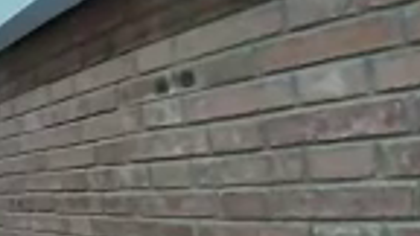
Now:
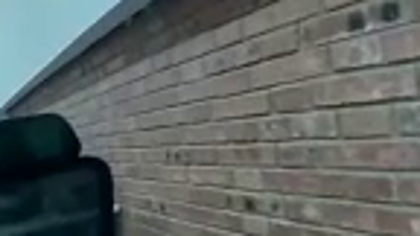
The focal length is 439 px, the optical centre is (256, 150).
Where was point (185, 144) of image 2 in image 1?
[26, 191]
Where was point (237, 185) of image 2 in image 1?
[72, 231]
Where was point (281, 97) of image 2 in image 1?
[104, 150]
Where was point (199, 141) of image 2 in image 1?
[38, 189]
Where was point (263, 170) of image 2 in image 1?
[92, 218]
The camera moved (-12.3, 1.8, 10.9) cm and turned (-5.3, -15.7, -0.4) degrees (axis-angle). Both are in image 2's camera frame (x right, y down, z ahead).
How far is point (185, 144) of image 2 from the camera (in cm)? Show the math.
Same point in image 1: (26, 191)
Lens distortion: too large to triangulate
Estimated depth ≈ 128.3 cm
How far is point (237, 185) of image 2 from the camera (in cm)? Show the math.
Same point in image 1: (72, 231)
Lens distortion: too large to triangulate
Estimated depth ≈ 109.3 cm
